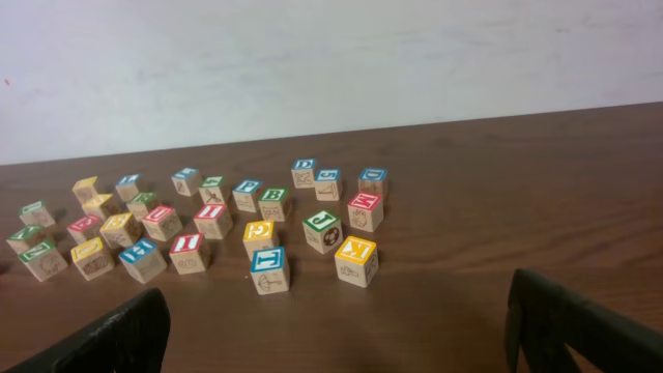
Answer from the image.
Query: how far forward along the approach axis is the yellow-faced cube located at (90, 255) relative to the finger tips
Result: 223 mm.
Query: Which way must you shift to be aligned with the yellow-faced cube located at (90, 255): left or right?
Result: Left.
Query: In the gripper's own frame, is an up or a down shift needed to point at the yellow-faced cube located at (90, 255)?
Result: Down.
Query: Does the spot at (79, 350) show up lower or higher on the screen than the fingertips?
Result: Lower.
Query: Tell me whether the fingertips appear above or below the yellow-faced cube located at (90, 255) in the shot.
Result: Below.
